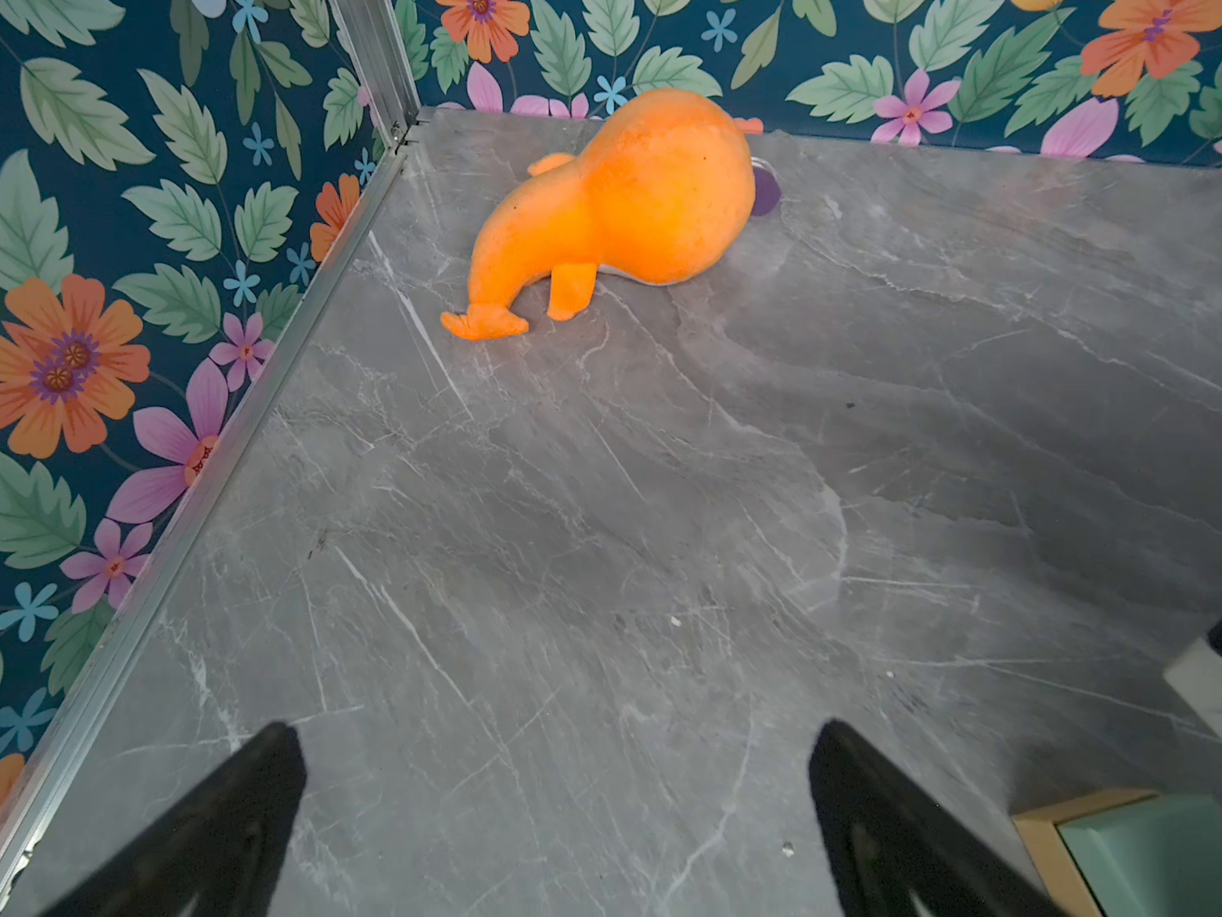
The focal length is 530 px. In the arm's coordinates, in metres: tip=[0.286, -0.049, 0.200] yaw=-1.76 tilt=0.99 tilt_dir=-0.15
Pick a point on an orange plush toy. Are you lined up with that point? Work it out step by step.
Orange plush toy: pixel (639, 207)
Spot straight below the gripper: (592, 764)
Gap right in the picture ≈ 0.040 m
Gap up in the picture ≈ 0.281 m
Picture right, in the arm's axes = (cos(yaw), sin(yaw)) = (cos(-1.76), sin(-1.76)) = (-0.188, -0.982)
Picture up, in the arm's axes = (-sin(yaw), cos(yaw)) = (0.982, -0.188)
Move = gap right × picture right + gap up × picture up = 0.040 × (-0.188, -0.982) + 0.281 × (0.982, -0.188) = (0.268, -0.092) m
Target = tip + move = (0.286, -0.049) + (0.268, -0.092) = (0.554, -0.141) m
Length of the move = √(0.268² + (-0.092)²) = 0.283 m
Lined up (within 0.02 m)? 0.283 ≥ 0.02, so no
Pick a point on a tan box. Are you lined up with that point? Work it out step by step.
Tan box: pixel (1036, 824)
Spot straight below the gripper: (592, 764)
Gap right in the picture ≈ 0.190 m
Gap up in the picture ≈ -0.023 m
Picture right, in the arm's axes = (cos(yaw), sin(yaw)) = (cos(-1.76), sin(-1.76)) = (-0.188, -0.982)
Picture up, in the arm's axes = (-sin(yaw), cos(yaw)) = (0.982, -0.188)
Move = gap right × picture right + gap up × picture up = 0.190 × (-0.188, -0.982) + (-0.023) × (0.982, -0.188) = (-0.058, -0.182) m
Target = tip + move = (0.286, -0.049) + (-0.058, -0.182) = (0.228, -0.231) m
Length of the move = √((-0.058)² + (-0.182)²) = 0.191 m
Lined up (within 0.02 m)? 0.191 ≥ 0.02, so no
